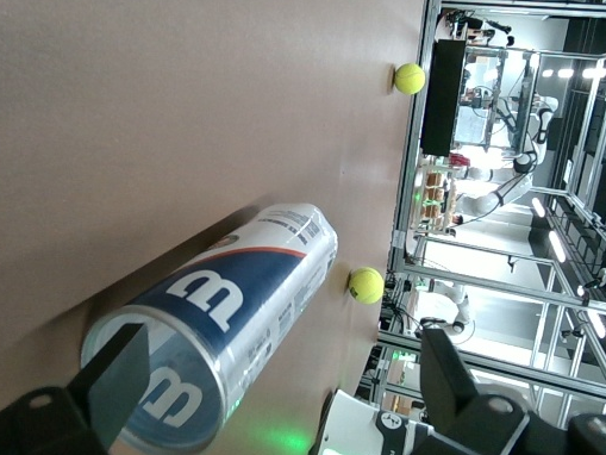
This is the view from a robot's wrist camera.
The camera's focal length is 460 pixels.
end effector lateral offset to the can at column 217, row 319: 4 cm to the left
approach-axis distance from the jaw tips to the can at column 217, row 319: 6 cm
